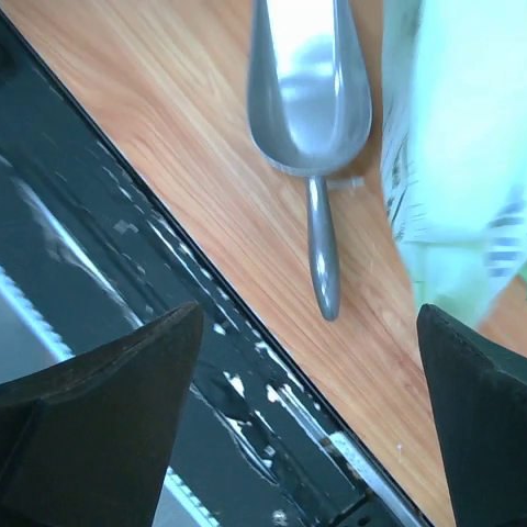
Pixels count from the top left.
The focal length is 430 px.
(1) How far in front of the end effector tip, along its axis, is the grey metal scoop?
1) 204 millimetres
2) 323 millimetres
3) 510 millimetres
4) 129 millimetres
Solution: 1)
